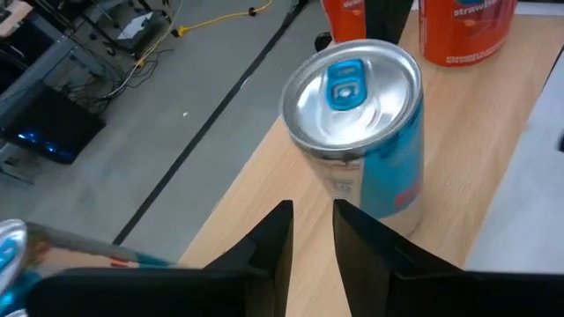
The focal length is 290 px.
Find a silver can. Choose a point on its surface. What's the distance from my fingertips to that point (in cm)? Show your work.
Where the fingertips would meet: pixel (311, 211), depth: about 11.0 cm
Silver can: pixel (351, 99), depth: about 9.8 cm
Forward = object depth - fingertip depth = 9.8 - 11.0 = -1.2 cm
Right of the fingertips: about 1.3 cm
Down from the fingertips: about -4.0 cm
Straight-line distance = sqrt(forward^2 + right^2 + down^2) = sqrt((-1.2)^2 + 1.3^2 + (-4.0)^2) = 4.4 cm
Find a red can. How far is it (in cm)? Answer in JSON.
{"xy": [463, 25], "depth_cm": 20.4}
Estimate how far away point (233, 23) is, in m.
2.386
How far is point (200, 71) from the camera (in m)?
2.222
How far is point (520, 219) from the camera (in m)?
0.173
